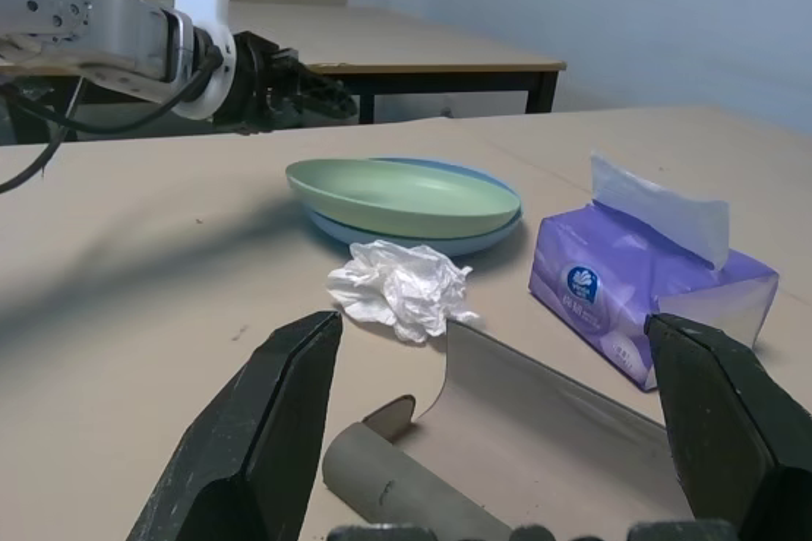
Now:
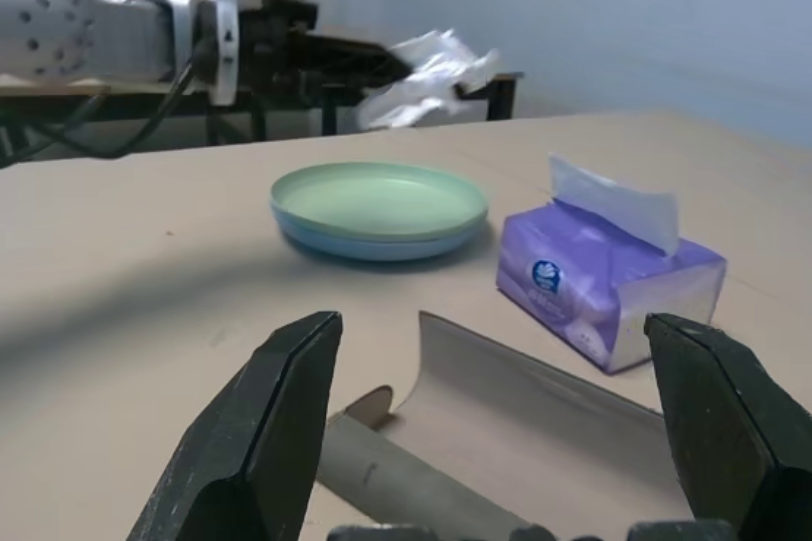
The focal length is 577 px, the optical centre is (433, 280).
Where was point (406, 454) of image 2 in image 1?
[425, 472]
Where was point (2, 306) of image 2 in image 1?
[24, 291]
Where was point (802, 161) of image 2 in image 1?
out of view
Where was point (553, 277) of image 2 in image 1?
[590, 285]
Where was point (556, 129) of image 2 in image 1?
[596, 125]
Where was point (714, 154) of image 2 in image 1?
[762, 156]
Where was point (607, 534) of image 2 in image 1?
out of view
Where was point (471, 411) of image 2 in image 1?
[497, 426]
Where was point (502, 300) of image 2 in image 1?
[535, 305]
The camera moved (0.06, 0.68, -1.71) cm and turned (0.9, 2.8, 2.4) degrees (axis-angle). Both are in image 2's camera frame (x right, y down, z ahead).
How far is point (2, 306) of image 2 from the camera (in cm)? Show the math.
Same point in image 1: (24, 291)
Lens distortion: too large to triangulate
Estimated depth ≈ 35.3 cm
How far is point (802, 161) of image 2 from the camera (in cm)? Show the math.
Same point in image 1: out of view, so can't triangulate
Estimated depth ≈ 90.5 cm
